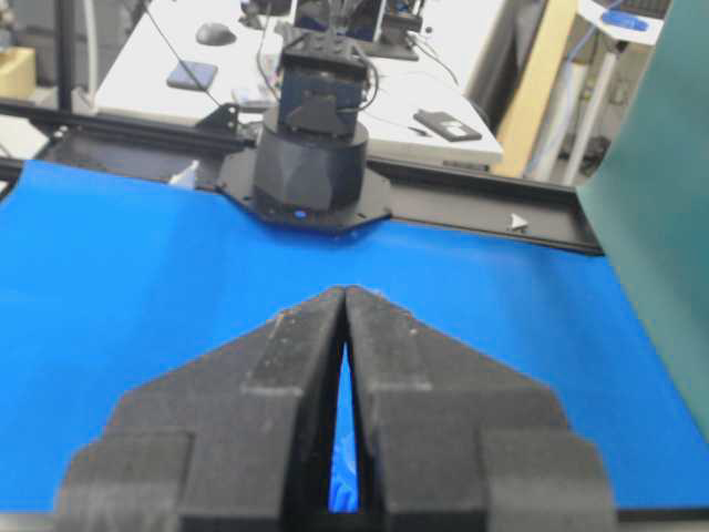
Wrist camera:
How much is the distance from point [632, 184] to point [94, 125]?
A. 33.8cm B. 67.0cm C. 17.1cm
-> B
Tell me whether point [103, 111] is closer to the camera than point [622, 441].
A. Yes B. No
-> B
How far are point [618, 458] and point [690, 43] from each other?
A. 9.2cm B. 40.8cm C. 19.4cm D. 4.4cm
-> B
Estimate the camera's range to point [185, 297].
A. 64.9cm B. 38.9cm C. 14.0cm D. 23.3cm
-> A
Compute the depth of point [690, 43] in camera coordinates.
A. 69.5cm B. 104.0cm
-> A
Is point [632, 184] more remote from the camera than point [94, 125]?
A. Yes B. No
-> B
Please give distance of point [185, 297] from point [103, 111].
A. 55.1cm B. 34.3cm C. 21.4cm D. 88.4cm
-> A
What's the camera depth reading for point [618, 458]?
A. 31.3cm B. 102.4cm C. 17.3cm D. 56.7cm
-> D
